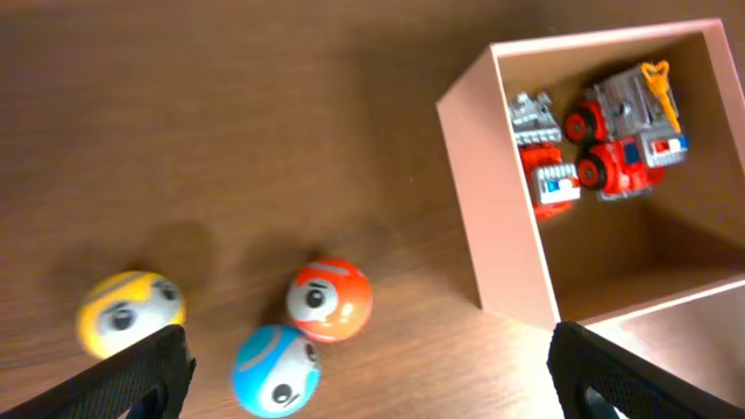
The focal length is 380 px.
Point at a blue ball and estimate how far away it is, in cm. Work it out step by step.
Location: (275, 368)
Edges: (232, 371), (319, 371)
Size in the image = 319 - 232 = 87 px
True size: about 5.6 cm
Distance from the camera = focal length * true size / size in the image = 380 * 5.6 / 87 = 24.5 cm
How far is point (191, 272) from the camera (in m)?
0.289
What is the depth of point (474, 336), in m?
0.321
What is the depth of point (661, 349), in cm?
35.1
